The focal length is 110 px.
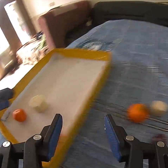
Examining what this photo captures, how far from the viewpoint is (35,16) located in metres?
2.50

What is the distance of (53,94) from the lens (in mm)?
280

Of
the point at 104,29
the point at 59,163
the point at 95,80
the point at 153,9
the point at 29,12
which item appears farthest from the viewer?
the point at 29,12

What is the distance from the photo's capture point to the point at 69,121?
0.22 meters

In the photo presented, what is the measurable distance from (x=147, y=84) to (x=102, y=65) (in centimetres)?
14.0

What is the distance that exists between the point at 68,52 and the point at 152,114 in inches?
12.58

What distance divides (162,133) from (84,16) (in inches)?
70.40

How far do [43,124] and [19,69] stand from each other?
2.65 meters

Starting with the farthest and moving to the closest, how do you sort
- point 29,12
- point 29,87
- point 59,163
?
point 29,12 → point 29,87 → point 59,163

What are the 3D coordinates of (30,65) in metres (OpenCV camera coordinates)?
(-1.218, -0.433, 2.246)

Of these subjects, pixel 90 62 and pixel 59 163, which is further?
pixel 90 62

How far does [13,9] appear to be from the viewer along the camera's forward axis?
6.633ft

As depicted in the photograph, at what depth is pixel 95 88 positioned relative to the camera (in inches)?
8.73

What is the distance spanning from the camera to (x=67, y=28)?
4.484 feet

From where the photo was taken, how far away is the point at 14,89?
0.28 metres

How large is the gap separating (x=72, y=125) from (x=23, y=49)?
249.3 cm

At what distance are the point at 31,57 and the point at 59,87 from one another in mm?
2008

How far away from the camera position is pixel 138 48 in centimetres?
34.7

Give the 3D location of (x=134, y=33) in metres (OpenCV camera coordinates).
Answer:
(0.242, -0.245, 0.443)

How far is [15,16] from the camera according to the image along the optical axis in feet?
7.20

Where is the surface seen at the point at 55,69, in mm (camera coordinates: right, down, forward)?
(-95, -50, 357)

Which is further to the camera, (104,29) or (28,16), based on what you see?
(28,16)

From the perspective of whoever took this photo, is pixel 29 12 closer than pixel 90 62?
No
